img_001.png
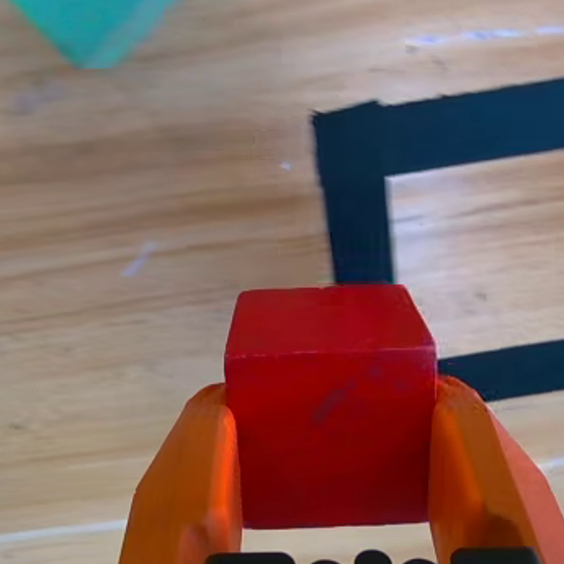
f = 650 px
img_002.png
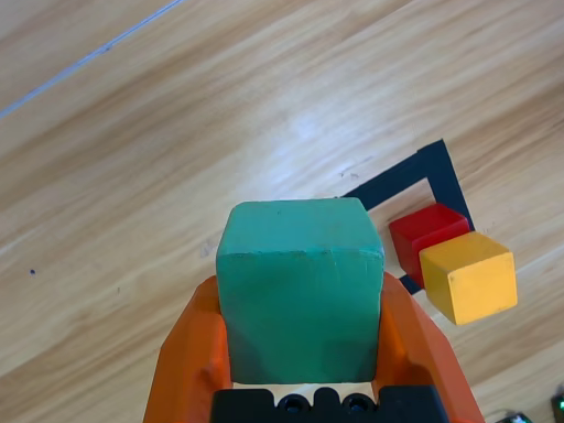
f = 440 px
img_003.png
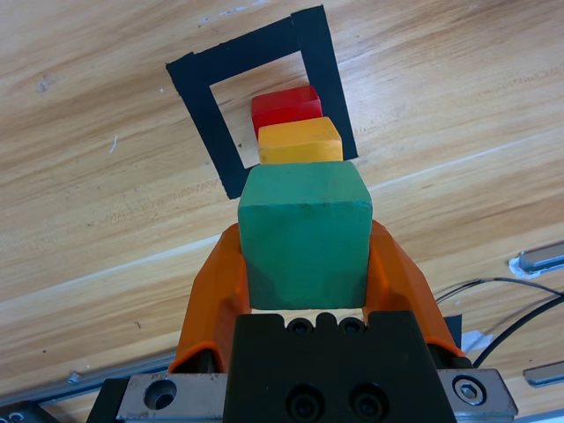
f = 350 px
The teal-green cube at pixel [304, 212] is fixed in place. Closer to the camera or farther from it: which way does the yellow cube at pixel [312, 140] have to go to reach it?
Closer
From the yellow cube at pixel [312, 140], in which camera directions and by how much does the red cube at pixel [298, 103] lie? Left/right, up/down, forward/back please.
Left 0.2 inches, up 1.1 inches, forward 1.1 inches
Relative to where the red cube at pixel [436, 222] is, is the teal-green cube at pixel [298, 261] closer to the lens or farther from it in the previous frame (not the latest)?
Closer
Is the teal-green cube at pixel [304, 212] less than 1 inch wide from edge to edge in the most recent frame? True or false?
False
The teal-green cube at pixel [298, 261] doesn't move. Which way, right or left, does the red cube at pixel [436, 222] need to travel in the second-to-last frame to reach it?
Left
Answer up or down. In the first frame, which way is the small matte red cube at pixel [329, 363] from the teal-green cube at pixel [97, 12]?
Down
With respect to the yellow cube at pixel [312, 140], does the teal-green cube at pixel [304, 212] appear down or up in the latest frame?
Down
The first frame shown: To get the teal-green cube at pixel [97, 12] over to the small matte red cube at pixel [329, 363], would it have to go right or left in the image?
Right
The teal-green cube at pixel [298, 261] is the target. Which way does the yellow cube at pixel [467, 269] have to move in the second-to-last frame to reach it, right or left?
Left
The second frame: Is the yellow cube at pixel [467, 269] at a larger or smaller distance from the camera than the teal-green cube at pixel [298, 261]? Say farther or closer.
Farther
